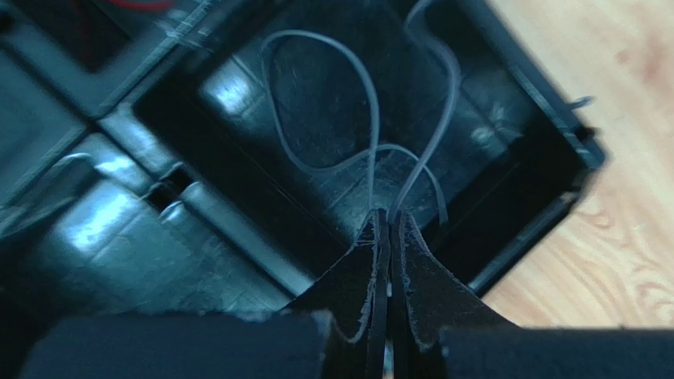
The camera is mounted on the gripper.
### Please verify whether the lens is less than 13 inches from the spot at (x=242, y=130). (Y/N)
Y

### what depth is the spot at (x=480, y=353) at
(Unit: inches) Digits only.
1.2

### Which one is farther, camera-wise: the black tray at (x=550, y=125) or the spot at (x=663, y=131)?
spot at (x=663, y=131)

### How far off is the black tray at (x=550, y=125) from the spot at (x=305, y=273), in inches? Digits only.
4.2

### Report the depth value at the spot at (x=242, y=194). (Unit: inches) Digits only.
7.5

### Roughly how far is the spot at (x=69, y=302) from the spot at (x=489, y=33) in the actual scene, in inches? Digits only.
8.9

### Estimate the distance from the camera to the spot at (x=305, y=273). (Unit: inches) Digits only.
6.9

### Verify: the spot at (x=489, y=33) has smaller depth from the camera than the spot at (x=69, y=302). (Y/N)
Y

